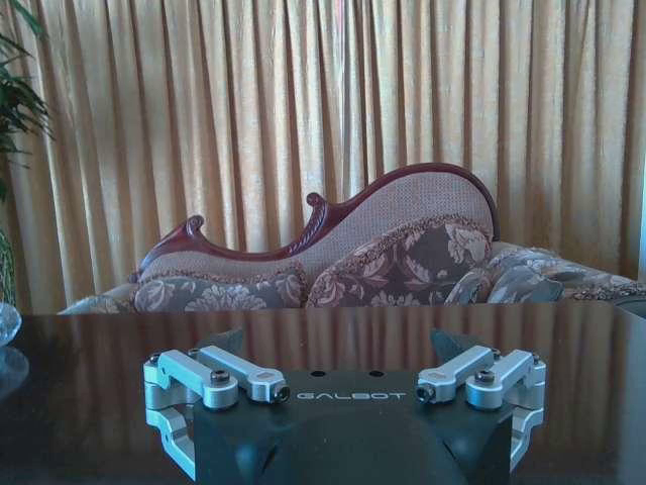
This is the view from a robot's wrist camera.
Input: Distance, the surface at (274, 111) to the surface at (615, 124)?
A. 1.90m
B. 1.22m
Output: A. 1.90m
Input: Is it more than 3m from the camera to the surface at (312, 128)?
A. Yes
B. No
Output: B. No
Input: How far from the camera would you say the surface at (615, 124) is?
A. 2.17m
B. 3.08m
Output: A. 2.17m
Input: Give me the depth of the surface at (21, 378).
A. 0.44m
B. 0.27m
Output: A. 0.44m
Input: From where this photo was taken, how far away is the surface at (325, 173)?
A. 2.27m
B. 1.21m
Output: A. 2.27m
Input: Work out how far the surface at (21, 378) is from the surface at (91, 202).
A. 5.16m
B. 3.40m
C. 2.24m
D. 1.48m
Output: C. 2.24m
